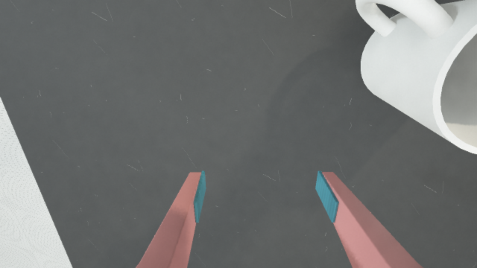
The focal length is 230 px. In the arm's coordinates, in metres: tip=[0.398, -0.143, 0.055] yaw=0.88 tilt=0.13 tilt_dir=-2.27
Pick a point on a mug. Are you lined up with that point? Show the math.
Mug: at (425, 63)
Spot straight below the gripper: (267, 110)
Error right in the picture ~ 0.073 m
Error up in the picture ~ 0.051 m
Picture right, in the arm's axes = (cos(yaw), sin(yaw)) = (cos(0.88), sin(0.88)) = (0.637, 0.771)
Picture up, in the arm's axes = (-sin(yaw), cos(yaw)) = (-0.771, 0.637)
Move = error right * picture right + error up * picture up = 0.073 * (0.637, 0.771) + 0.051 * (-0.771, 0.637) = (0.007, 0.089) m
Goal = tip + move = (0.398, -0.143) + (0.007, 0.089) = (0.405, -0.054) m
Length of the move = sqrt(0.007**2 + 0.089**2) = 0.089 m
Lined up (within 0.02 m)? 0.089 >= 0.02, so no
